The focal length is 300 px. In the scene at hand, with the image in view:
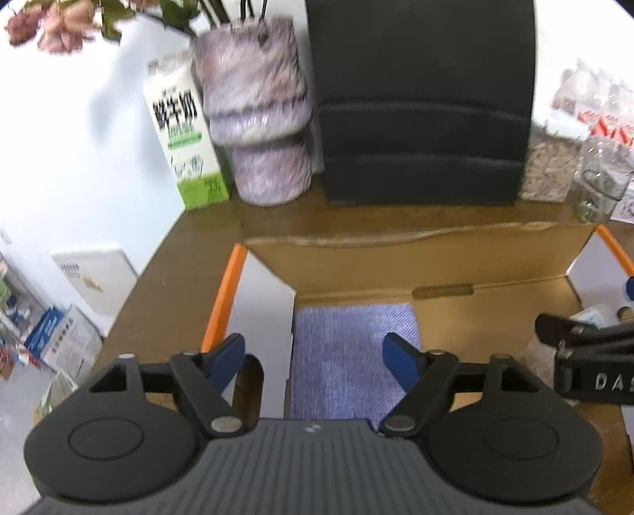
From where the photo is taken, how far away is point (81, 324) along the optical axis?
0.987 meters

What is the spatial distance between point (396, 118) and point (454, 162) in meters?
0.088

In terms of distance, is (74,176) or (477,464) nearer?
(477,464)

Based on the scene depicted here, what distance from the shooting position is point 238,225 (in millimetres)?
376

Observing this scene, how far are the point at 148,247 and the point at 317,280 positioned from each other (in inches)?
23.19

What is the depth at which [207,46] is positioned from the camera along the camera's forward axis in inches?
9.68

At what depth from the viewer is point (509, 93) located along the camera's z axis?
24.2 centimetres

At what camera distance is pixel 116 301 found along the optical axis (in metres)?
0.847

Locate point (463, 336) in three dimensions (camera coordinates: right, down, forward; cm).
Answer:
(11.9, 6.3, 21.3)

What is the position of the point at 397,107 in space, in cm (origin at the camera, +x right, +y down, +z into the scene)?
(8.9, -16.5, 28.8)

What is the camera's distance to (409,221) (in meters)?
0.337

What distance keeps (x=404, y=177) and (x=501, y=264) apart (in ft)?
0.536

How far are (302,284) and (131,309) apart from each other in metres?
0.205

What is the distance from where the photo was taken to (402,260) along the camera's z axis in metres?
0.229

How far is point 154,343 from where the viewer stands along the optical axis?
0.250 metres

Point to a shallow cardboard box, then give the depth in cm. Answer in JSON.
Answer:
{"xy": [417, 258], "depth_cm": 22.7}

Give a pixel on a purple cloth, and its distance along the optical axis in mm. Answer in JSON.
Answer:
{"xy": [349, 357], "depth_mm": 210}

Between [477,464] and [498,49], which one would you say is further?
[498,49]

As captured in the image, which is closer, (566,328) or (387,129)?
(566,328)
